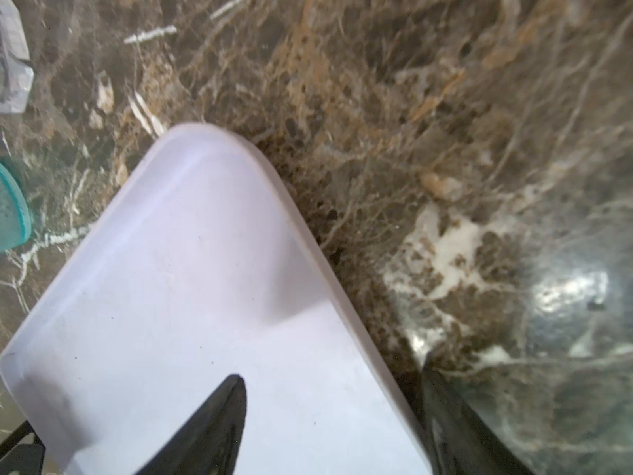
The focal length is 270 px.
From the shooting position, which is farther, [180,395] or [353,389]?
[180,395]

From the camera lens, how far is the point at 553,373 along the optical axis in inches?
2.98

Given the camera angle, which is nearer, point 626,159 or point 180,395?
point 626,159

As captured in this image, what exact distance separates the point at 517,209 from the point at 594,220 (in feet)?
0.055

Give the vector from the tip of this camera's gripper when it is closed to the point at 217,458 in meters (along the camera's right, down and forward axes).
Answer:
(-0.033, 0.009, -0.017)

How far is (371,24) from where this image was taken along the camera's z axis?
73mm

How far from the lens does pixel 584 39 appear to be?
0.180 feet

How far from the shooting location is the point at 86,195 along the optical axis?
157 mm

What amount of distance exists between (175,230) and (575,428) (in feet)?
0.536

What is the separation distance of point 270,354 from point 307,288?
4.1cm

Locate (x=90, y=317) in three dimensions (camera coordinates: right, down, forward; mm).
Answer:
(-151, 50, 189)

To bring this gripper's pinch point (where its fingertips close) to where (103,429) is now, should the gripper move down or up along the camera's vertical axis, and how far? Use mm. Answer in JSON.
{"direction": "down", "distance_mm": 101}

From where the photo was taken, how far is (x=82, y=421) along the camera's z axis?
253mm

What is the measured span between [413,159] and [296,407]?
11.3cm

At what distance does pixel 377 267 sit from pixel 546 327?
0.169 ft

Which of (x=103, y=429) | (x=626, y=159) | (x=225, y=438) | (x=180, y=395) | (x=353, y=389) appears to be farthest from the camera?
(x=103, y=429)

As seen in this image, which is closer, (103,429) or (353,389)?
(353,389)

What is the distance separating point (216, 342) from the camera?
13.7 cm

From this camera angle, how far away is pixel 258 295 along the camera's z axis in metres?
0.115

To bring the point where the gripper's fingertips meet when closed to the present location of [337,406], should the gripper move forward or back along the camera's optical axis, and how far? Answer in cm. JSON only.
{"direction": "forward", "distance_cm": 1.8}

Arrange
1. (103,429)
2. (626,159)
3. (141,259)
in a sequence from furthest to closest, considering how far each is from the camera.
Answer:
(103,429) > (141,259) > (626,159)

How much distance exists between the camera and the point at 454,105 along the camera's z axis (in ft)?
0.226

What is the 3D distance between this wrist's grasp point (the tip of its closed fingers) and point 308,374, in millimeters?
23

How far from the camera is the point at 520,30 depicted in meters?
0.059

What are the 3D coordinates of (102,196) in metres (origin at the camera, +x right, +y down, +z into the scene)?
(-0.114, -0.021, 0.151)

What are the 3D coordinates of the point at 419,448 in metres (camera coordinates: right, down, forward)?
(0.038, 0.072, 0.095)

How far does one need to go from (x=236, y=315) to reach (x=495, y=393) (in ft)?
0.344
